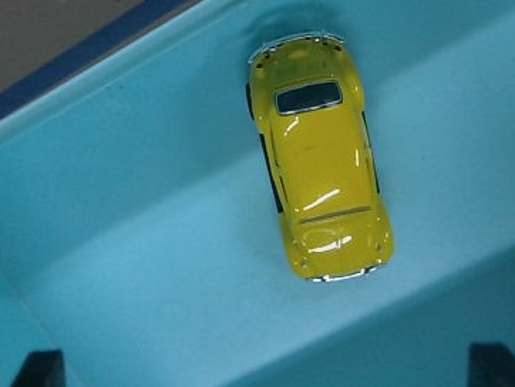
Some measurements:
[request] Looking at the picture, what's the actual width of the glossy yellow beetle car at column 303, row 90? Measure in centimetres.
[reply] 4.2 cm or so.
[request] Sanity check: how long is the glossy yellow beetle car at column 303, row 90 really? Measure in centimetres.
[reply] around 10.7 cm
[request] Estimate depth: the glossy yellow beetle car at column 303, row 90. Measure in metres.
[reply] 0.259 m, roughly.
